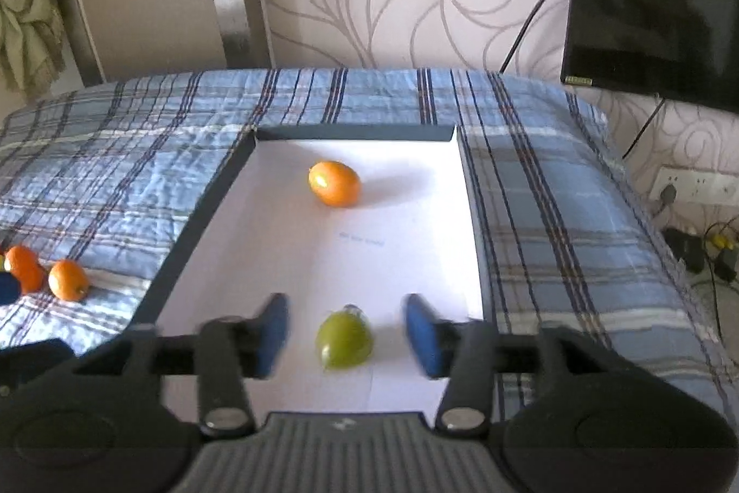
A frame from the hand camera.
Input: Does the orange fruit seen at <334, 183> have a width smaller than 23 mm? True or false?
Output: False.
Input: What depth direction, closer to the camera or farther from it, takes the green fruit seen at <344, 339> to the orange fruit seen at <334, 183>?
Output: Farther.
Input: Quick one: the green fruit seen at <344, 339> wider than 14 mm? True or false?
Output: True.
